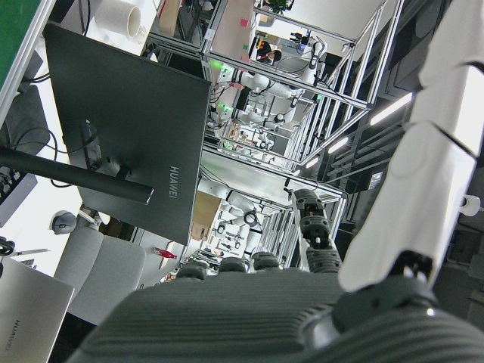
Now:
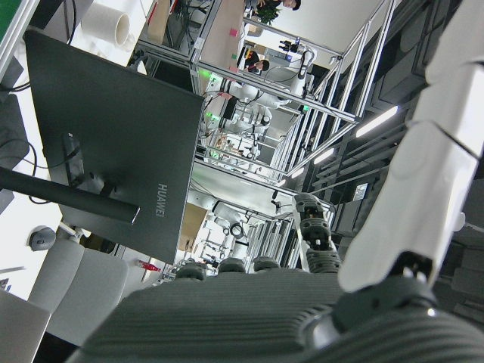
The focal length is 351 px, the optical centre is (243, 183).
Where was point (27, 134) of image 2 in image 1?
[48, 123]
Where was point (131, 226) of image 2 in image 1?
[147, 206]
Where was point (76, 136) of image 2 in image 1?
[93, 123]
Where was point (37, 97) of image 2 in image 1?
[56, 86]
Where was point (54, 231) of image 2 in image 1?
[74, 215]
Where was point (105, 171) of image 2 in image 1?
[120, 155]
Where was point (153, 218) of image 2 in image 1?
[167, 199]
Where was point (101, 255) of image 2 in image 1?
[120, 242]
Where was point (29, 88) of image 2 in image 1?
[48, 78]
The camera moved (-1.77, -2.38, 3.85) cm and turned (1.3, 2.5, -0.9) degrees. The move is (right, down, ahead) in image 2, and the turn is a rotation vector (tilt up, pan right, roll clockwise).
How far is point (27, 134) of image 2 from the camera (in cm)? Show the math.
Same point in image 1: (48, 123)
Lens distortion: small
Without the rotation = (48, 123) rotated by (-1.3, -2.5, 0.9) degrees = (29, 126)
Parallax in y = 126 - 134 = -8 px, too small to triangulate
Estimated depth ~ 80.0 cm
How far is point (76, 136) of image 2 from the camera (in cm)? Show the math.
Same point in image 1: (93, 123)
Lens distortion: small
Without the rotation = (93, 123) rotated by (-1.3, -2.5, 0.9) degrees = (76, 128)
Parallax in y = 128 - 136 = -8 px, too small to triangulate
Estimated depth ~ 67.9 cm
